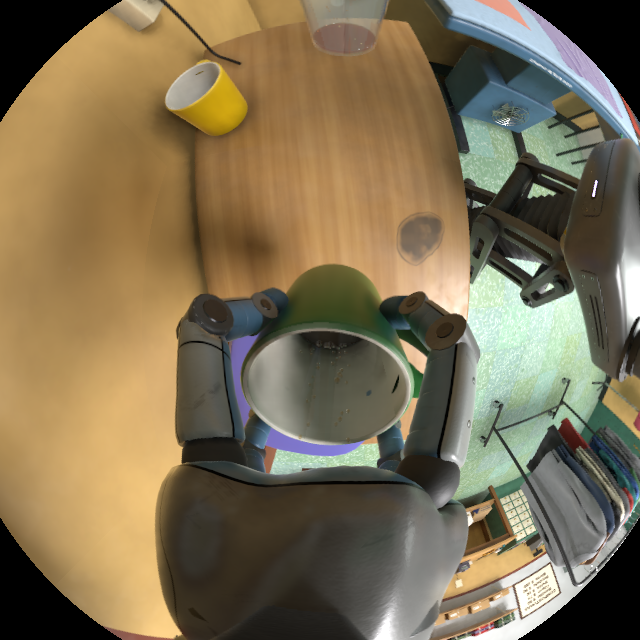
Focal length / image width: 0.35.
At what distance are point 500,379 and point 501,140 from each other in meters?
1.599

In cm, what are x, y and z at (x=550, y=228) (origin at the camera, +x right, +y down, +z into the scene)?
(38.8, -15.4, 21.6)

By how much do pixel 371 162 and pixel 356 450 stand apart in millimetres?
1734

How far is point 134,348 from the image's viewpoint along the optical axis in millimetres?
171

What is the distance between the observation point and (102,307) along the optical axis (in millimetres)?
134

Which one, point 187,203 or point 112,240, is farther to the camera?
point 187,203

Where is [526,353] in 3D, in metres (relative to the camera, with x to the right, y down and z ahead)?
(1.491, 0.242, 1.143)

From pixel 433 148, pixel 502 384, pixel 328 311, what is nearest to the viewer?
pixel 328 311

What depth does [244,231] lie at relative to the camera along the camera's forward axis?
0.894ft

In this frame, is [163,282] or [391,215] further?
[391,215]

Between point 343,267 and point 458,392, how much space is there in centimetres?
12.0

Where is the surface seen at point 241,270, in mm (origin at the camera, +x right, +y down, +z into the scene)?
(-106, -67, 289)

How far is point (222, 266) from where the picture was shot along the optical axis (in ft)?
0.950

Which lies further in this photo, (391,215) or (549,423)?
(549,423)

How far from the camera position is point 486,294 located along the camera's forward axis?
3.475 feet

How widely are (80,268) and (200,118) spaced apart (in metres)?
0.215

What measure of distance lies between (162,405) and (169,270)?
160mm

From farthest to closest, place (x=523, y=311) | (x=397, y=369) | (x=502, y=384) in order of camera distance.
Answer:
(x=502, y=384)
(x=523, y=311)
(x=397, y=369)

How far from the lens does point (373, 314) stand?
0.095m

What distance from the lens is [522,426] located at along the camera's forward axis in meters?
1.360

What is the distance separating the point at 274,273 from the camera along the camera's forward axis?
28.8 centimetres

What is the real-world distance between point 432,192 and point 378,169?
7.6 cm

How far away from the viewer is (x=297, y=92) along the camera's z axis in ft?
0.658
